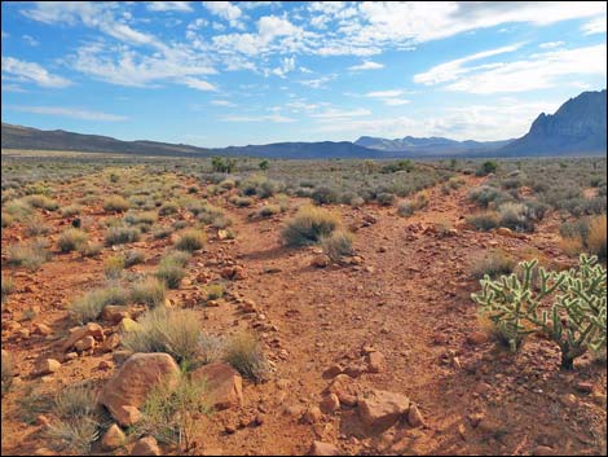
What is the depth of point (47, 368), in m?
4.592
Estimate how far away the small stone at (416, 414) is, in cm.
370.3
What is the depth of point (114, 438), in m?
3.389
